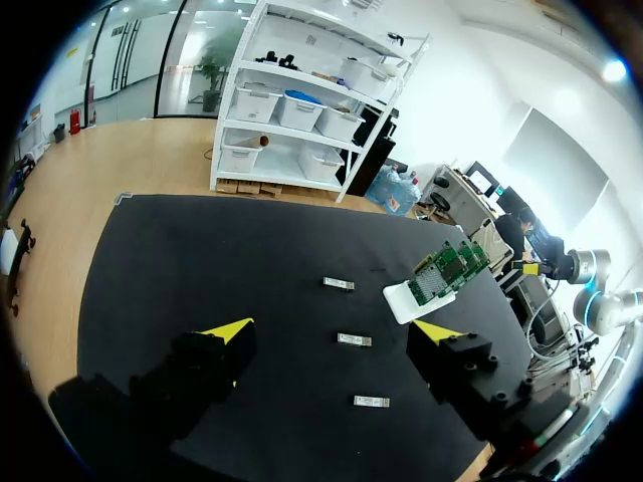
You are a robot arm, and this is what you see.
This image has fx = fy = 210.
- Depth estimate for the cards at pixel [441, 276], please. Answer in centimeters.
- 31.7 cm
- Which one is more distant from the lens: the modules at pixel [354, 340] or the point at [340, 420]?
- The modules at pixel [354, 340]
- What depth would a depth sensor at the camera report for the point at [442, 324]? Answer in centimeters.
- 39.4 cm
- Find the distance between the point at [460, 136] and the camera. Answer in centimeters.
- 222.4 cm
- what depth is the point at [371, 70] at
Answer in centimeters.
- 105.8 cm
